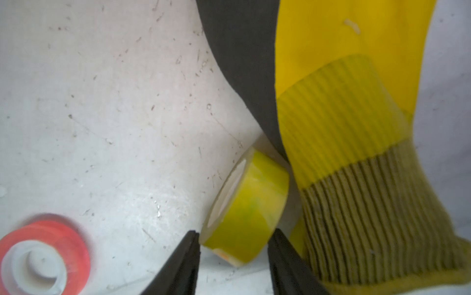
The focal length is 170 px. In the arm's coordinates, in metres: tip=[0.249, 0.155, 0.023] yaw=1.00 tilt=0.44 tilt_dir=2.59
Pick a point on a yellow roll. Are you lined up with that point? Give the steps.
Yellow roll: at (251, 211)
Where the gripper would land: (233, 227)
Offset right in the picture ≈ 0.008 m
Offset up in the picture ≈ 0.023 m
Picture right, in the arm's axes = (cos(yaw), sin(yaw)) = (cos(1.00), sin(1.00)) = (0.540, 0.841)
Picture up, in the arm's axes = (-sin(yaw), cos(yaw)) = (-0.841, 0.540)
Move = offset right * picture right + offset up * picture up = 0.008 * (0.540, 0.841) + 0.023 * (-0.841, 0.540) = (-0.015, 0.019) m
New position = tip + move = (0.249, 0.155) + (-0.015, 0.019) = (0.234, 0.174) m
Length of the move = sqrt((-0.015)^2 + 0.019^2) = 0.024 m
Lined up (within 0.02 m)? 0.024 >= 0.02, so no
